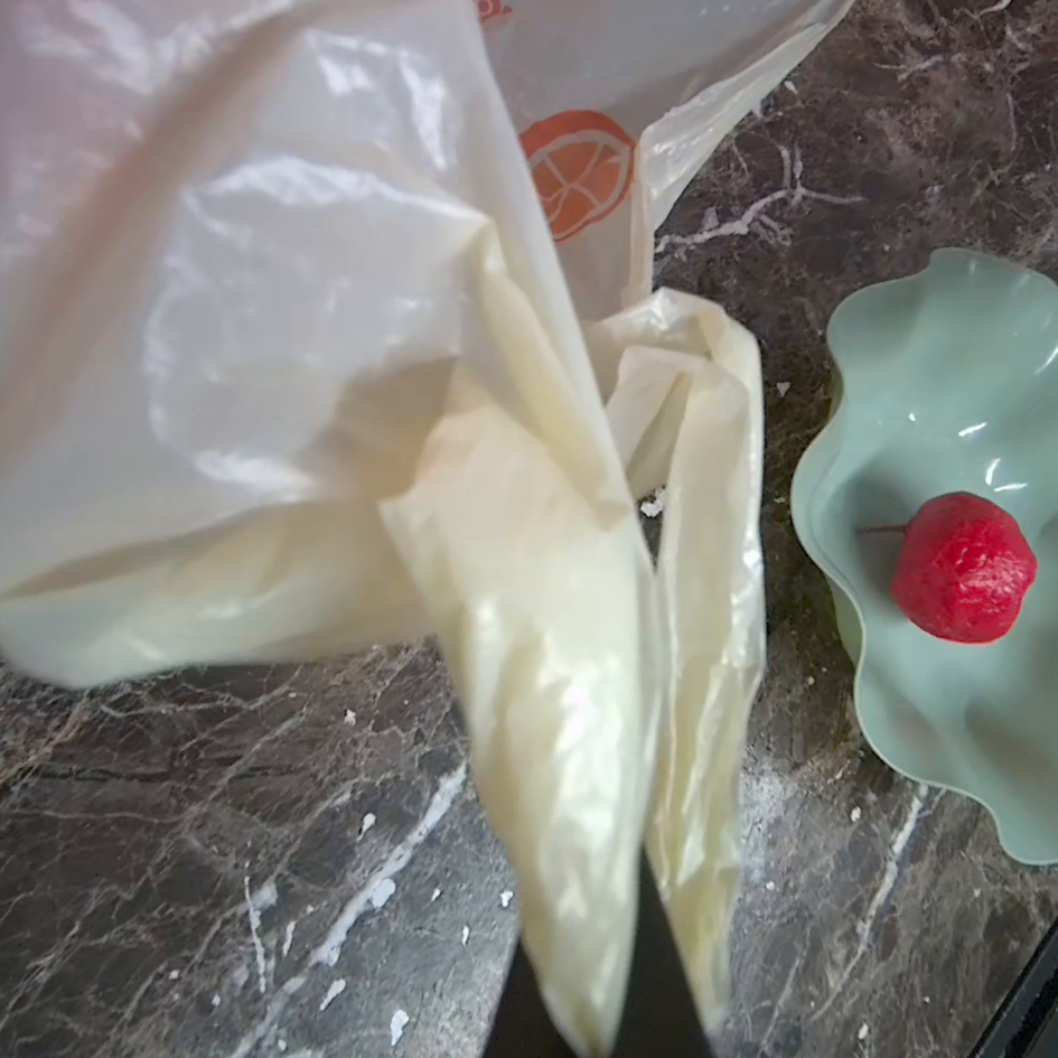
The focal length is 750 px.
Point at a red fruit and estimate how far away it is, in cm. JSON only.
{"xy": [968, 567], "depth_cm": 29.7}
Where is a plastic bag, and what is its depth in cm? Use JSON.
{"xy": [50, 194], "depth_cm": 5.6}
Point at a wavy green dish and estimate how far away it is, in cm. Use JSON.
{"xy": [999, 399], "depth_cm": 36.8}
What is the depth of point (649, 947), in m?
0.069
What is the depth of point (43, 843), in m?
0.213
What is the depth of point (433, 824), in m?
0.251
